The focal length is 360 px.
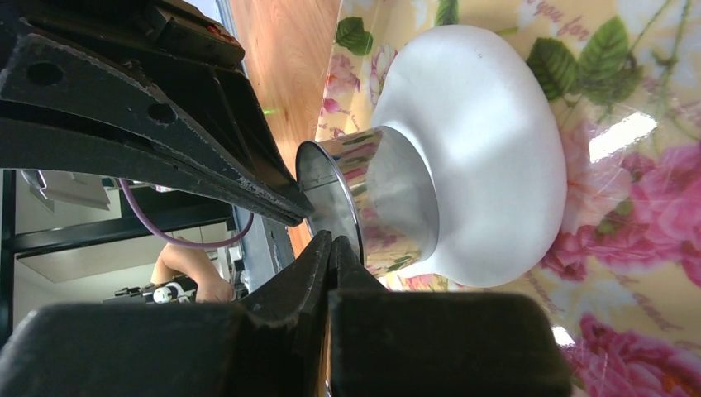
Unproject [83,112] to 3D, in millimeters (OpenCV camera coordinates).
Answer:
(-83, -27, 111)

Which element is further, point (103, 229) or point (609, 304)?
point (103, 229)

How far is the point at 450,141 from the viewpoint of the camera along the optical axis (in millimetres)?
122

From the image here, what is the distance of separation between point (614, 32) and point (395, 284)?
148 millimetres

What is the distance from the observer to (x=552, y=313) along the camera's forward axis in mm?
105

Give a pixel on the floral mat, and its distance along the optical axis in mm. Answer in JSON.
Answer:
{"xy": [645, 248], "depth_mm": 81}

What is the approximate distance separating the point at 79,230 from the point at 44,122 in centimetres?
467.1

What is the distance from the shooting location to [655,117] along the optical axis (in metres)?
0.076

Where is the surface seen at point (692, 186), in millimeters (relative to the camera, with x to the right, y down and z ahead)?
(71, -2, 72)

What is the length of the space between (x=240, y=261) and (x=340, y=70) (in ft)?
2.553

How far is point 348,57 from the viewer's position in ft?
0.627

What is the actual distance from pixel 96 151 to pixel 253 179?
0.056m

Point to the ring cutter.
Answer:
(397, 198)

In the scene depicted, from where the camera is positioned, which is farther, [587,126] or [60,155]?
[60,155]

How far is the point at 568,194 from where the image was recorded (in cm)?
9.5

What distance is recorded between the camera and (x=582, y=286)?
0.096 metres

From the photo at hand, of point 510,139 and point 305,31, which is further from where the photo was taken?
point 305,31

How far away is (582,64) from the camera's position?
0.088m

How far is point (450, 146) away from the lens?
0.123 metres
